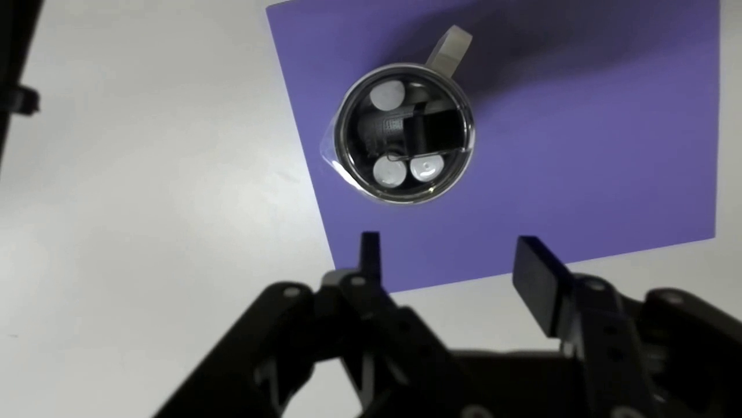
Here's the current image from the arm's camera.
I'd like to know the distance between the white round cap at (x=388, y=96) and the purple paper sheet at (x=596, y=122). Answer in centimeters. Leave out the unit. 19.1
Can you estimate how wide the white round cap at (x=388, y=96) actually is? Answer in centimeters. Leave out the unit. 2.1
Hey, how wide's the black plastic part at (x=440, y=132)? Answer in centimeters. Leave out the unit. 2.4
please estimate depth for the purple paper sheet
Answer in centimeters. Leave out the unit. 34.4
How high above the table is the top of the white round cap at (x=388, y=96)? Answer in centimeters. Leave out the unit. 9.1
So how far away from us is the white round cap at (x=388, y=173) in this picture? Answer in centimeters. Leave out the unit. 27.4
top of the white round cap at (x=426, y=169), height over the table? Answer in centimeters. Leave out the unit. 9.0
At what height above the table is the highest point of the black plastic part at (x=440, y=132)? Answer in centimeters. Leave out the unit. 9.5
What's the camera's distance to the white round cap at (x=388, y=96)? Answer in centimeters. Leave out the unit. 25.8
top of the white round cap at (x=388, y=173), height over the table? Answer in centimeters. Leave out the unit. 9.0
